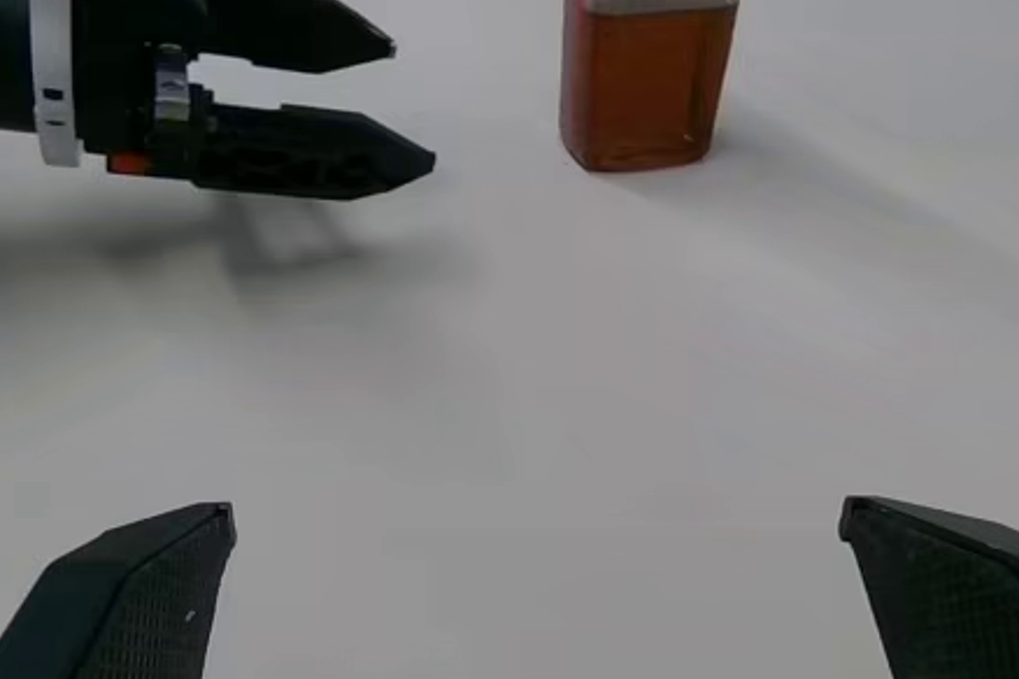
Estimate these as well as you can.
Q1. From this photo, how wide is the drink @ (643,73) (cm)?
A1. 5.7 centimeters

